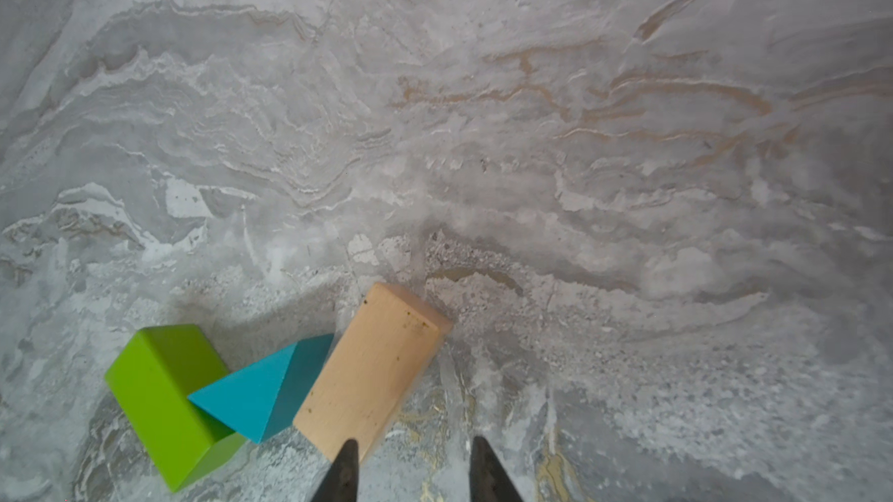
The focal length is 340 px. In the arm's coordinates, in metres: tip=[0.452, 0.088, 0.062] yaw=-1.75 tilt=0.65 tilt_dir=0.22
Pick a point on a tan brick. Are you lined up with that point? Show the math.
Tan brick: at (377, 371)
Spot straight below the gripper: (450, 413)
Error right in the picture ≈ -0.020 m
Error up in the picture ≈ 0.019 m
Picture right, in the arm's axes = (cos(yaw), sin(yaw)) = (cos(-1.75), sin(-1.75)) = (-0.178, -0.984)
Picture up, in the arm's axes = (-sin(yaw), cos(yaw)) = (0.984, -0.178)
Move = error right * picture right + error up * picture up = -0.020 * (-0.178, -0.984) + 0.019 * (0.984, -0.178) = (0.022, 0.016) m
Target = tip + move = (0.452, 0.088) + (0.022, 0.016) = (0.474, 0.104) m
Distance to move = sqrt(0.022^2 + 0.016^2) = 0.027 m
Lined up (within 0.02 m)? 0.027 >= 0.02, so no
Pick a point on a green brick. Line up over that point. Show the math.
Green brick: at (172, 396)
Spot straight below the gripper: (450, 413)
Error right in the picture ≈ -0.109 m
Error up in the picture ≈ 0.005 m
Picture right, in the arm's axes = (cos(yaw), sin(yaw)) = (cos(-1.75), sin(-1.75)) = (-0.178, -0.984)
Picture up, in the arm's axes = (-sin(yaw), cos(yaw)) = (0.984, -0.178)
Move = error right * picture right + error up * picture up = -0.109 * (-0.178, -0.984) + 0.005 * (0.984, -0.178) = (0.024, 0.106) m
Target = tip + move = (0.452, 0.088) + (0.024, 0.106) = (0.476, 0.194) m
Distance to move = sqrt(0.024^2 + 0.106^2) = 0.109 m
Already lined up (within 0.02 m)? 0.109 >= 0.02, so no
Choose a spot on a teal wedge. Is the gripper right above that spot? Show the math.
Teal wedge: at (262, 391)
Spot straight below the gripper: (450, 413)
Error right in the picture ≈ -0.069 m
Error up in the picture ≈ 0.009 m
Picture right, in the arm's axes = (cos(yaw), sin(yaw)) = (cos(-1.75), sin(-1.75)) = (-0.178, -0.984)
Picture up, in the arm's axes = (-sin(yaw), cos(yaw)) = (0.984, -0.178)
Move = error right * picture right + error up * picture up = -0.069 * (-0.178, -0.984) + 0.009 * (0.984, -0.178) = (0.021, 0.066) m
Target = tip + move = (0.452, 0.088) + (0.021, 0.066) = (0.473, 0.154) m
Distance to move = sqrt(0.021^2 + 0.066^2) = 0.069 m
Lined up (within 0.02 m)? 0.069 >= 0.02, so no
